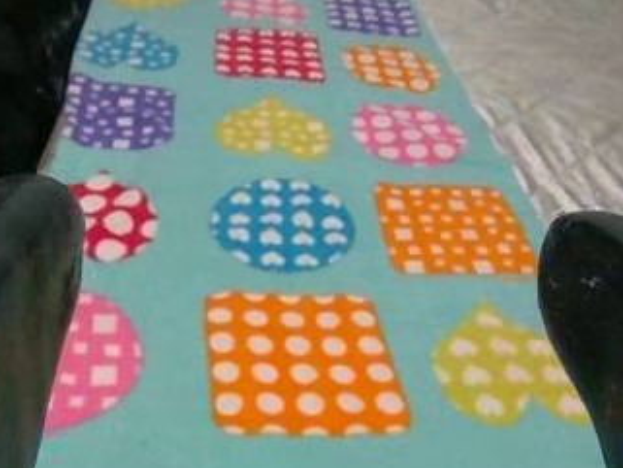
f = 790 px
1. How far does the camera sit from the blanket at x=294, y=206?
74.2cm.
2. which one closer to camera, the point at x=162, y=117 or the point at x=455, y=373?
The point at x=455, y=373.
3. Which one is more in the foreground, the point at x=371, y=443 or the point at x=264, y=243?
The point at x=371, y=443.
